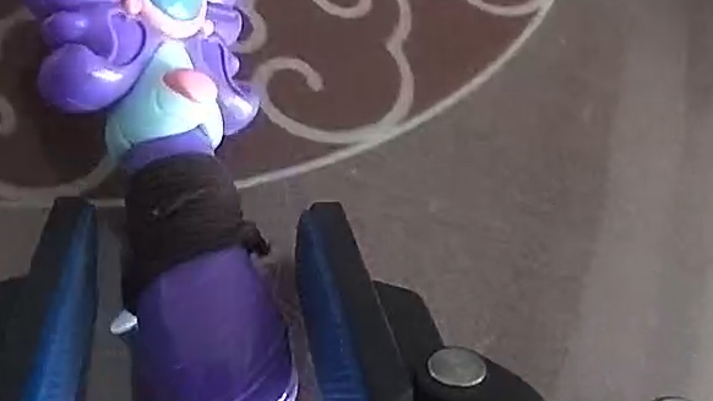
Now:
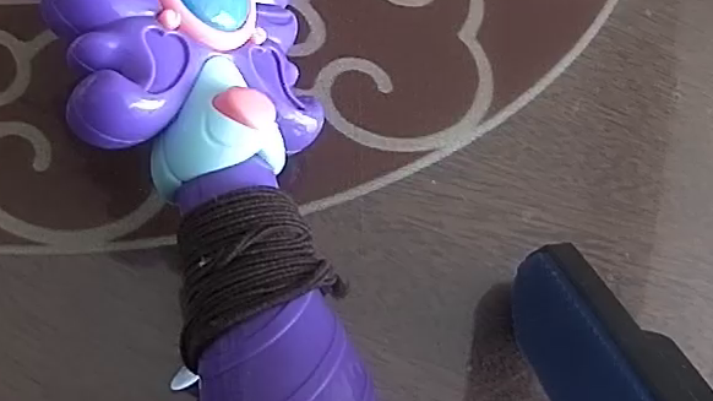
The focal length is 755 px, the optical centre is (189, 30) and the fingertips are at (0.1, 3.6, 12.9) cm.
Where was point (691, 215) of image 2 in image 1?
[602, 228]
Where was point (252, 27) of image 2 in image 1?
[203, 20]
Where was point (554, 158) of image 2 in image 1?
[463, 161]
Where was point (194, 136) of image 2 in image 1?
[146, 106]
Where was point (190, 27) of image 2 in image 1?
[149, 14]
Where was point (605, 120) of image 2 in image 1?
[514, 132]
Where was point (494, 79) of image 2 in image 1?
[414, 87]
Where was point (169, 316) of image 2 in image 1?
[113, 268]
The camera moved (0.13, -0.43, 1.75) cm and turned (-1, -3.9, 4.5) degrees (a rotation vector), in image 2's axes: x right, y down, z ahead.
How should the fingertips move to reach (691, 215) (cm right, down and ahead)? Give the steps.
Match in image 1: (602, 228)
Lens distortion: too large to triangulate
Depth by eye ≈ 11.9 cm
Right of the camera ≈ 9.7 cm
Down from the camera ≈ 3.6 cm
From the fingertips = (right, down, depth) - fingertips = (9.7, 3.6, 11.9) - (0.1, 3.6, 12.9) = (9.6, 0.0, -1.0) cm
Between the fingers? no
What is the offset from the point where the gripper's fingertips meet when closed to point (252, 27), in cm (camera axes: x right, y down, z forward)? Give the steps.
Match in image 1: (203, 20)
Lens distortion: small
Without the rotation = (203, 20) rotated by (1, 3.9, -4.5) degrees = (253, 4)
Parallax in y = 4 - 27 = -23 px
Pixels from centre = 4 - 30 = -26 px
Depth = (focal length * move down - pixels from centre * move ahead) / parallax = (755 * (-0.43) - (-26) * 1.75) / (-23) = (-324.65 - (-45.5)) / (-23) = -279.15 / (-23) = 12.1 cm
Right of the camera = (x - centre x) * depth / focal length = (252 - 189) * 12.1 / 755 = 1.0 cm
Down from the camera = (y - centre y) * depth / focal length = (27 - 30) * 12.1 / 755 = 0.0 cm
From the fingertips = (right, down, depth) - fingertips = (1.0, 0.0, 12.1) - (0.1, 3.6, 12.9) = (0.9, -3.6, -0.8) cm
Between the fingers? no
